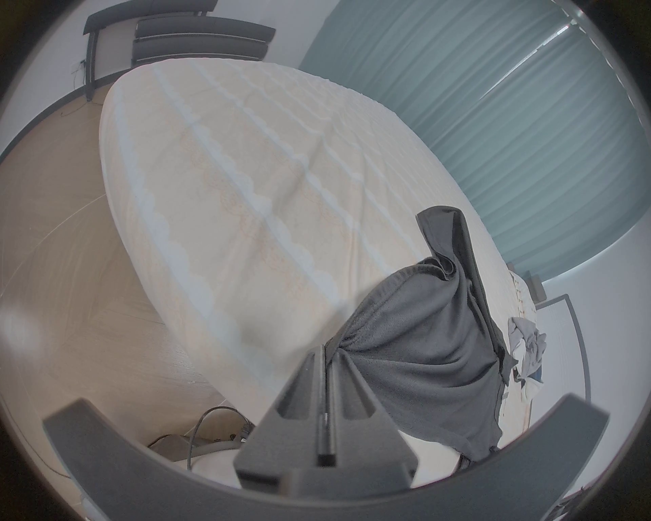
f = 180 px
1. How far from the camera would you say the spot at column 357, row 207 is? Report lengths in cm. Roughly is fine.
20 centimeters
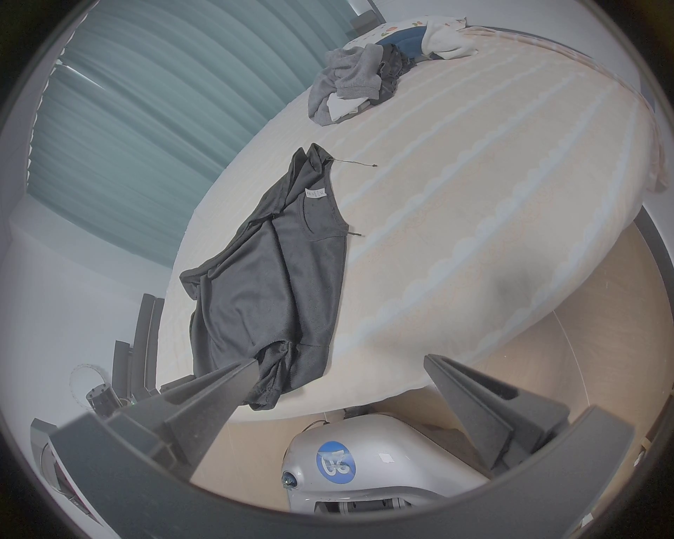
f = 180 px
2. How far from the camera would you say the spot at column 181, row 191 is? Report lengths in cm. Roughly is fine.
132 centimeters
